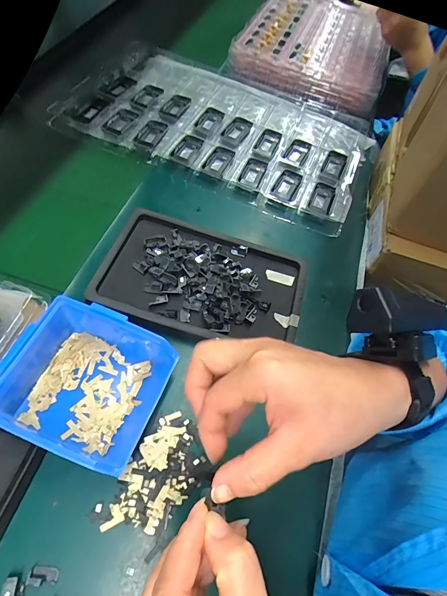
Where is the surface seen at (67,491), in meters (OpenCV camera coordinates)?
(-0.142, 0.175, 0.298)

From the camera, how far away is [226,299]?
1.271 ft

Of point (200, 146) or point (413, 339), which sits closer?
point (413, 339)

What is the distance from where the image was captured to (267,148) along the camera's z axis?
57.2 centimetres

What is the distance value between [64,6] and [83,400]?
1344 mm

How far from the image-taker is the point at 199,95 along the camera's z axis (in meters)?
0.611

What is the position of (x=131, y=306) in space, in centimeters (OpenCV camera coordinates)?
(-10.5, 0.9, 37.7)

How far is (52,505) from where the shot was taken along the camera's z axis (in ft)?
0.953

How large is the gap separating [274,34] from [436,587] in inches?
30.26

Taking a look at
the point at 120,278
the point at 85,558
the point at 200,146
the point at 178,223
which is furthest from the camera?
the point at 200,146

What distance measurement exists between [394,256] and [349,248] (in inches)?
3.25

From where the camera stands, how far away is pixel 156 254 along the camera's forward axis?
0.418 metres

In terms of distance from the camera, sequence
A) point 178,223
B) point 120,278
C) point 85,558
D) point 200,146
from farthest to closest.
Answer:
point 200,146 → point 178,223 → point 120,278 → point 85,558

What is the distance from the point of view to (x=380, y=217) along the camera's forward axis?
1.596 ft

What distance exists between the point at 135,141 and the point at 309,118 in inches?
13.34

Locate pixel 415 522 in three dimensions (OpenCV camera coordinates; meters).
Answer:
(0.108, 0.126, 0.185)

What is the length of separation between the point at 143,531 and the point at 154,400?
4.34 inches

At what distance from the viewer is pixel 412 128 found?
0.645 m

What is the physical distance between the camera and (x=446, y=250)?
1.400ft

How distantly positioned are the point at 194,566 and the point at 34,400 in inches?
9.77

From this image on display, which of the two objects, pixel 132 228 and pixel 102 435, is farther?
pixel 132 228

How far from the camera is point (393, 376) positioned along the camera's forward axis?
0.669 feet
